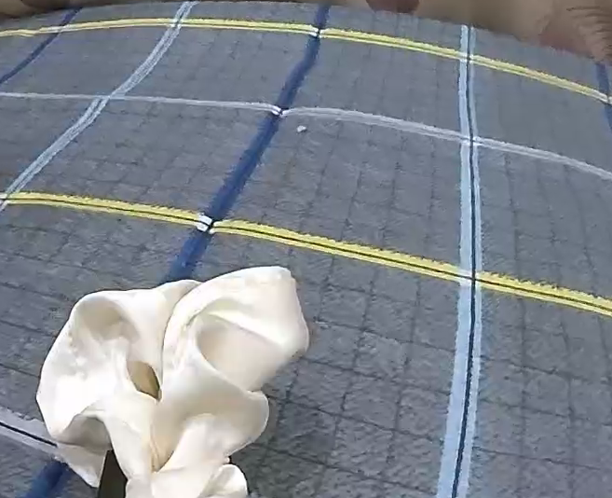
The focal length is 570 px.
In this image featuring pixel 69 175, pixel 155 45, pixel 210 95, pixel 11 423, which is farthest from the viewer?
pixel 155 45

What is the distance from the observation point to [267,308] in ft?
0.422

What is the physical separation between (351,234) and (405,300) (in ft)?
0.131

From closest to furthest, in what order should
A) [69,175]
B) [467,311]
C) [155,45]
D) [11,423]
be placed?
[11,423]
[467,311]
[69,175]
[155,45]

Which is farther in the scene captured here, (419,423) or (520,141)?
(520,141)

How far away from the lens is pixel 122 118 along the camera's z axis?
0.304 meters

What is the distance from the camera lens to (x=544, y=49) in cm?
39.2

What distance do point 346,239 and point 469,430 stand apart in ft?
0.303

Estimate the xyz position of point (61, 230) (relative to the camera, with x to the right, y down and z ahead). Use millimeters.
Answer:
(-100, -9, 222)

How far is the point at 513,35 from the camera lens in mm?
398

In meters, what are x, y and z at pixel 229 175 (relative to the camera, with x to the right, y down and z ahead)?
(-0.034, -0.033, 0.257)

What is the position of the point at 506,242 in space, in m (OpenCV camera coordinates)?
(0.084, -0.004, 0.230)

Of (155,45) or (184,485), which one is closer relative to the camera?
(184,485)

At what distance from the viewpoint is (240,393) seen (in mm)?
114

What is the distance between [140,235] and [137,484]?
14.2 cm

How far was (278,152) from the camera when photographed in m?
0.274

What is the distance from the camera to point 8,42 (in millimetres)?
417

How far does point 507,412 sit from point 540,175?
0.153 metres

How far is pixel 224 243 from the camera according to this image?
0.218 metres

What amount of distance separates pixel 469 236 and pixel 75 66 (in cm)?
29.1

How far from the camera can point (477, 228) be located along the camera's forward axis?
0.237 meters

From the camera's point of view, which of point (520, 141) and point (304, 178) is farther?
point (520, 141)

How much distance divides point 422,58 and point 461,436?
0.278 m
